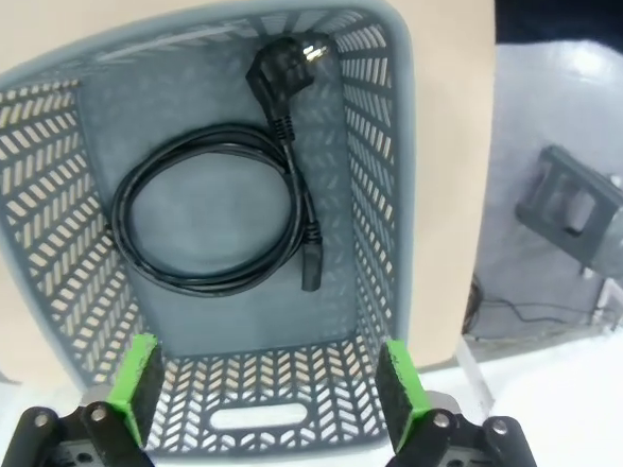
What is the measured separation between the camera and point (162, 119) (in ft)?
0.857

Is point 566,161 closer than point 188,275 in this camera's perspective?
No

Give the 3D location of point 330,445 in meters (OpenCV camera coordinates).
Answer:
(0.016, 0.167, 0.274)

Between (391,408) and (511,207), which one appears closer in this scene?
(391,408)

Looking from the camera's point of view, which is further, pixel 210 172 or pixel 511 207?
pixel 511 207

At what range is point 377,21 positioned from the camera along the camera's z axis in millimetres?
141

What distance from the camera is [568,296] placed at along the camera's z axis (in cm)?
152.0

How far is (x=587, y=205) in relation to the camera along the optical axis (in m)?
1.092

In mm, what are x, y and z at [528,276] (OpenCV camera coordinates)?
(914, 177, 1449)

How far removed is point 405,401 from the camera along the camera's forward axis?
0.099 meters

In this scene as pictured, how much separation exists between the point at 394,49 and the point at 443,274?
25.2cm

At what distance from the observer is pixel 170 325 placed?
349 millimetres

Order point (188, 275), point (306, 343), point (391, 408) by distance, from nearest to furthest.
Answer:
point (391, 408), point (188, 275), point (306, 343)

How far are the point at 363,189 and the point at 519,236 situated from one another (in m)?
1.353

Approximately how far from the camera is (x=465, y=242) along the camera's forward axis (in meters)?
0.335

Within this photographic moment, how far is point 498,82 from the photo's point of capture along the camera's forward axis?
1084 mm

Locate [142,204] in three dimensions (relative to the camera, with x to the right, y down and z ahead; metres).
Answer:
(-0.135, -0.024, 0.290)

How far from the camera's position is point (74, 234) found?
0.241 m

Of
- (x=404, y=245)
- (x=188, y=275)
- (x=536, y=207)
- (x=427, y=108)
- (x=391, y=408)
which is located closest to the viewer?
(x=391, y=408)

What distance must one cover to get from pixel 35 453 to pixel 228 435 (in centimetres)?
25.3

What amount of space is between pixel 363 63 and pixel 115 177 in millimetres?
209

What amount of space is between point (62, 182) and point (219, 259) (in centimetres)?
14.5

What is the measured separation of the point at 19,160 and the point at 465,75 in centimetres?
31.4
